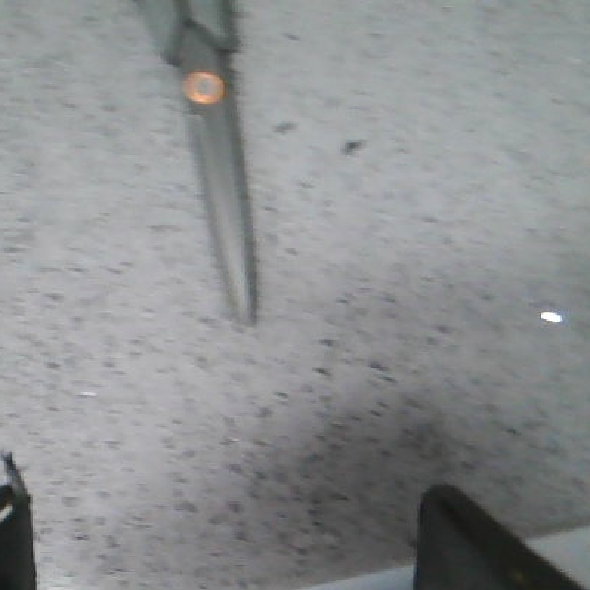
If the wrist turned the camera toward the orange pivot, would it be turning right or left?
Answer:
left
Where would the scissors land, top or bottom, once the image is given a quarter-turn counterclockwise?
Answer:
bottom
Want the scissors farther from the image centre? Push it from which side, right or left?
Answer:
right
